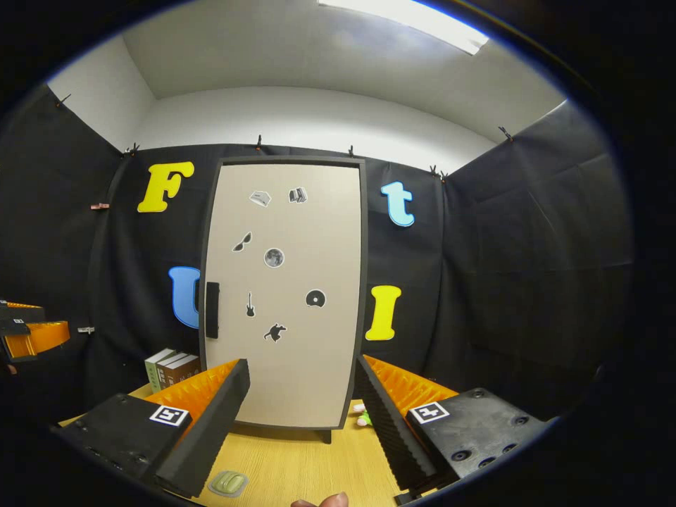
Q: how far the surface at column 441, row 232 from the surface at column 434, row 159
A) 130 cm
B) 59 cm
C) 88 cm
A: C
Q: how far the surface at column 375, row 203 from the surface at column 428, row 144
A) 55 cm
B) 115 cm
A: B
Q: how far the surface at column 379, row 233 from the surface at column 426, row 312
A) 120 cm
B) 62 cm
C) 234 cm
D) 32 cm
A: B
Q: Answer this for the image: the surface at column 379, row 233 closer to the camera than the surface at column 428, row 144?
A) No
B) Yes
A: B
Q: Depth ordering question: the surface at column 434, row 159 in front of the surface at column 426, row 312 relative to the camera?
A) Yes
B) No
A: B
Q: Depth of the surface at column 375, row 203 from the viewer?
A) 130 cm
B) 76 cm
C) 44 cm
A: A
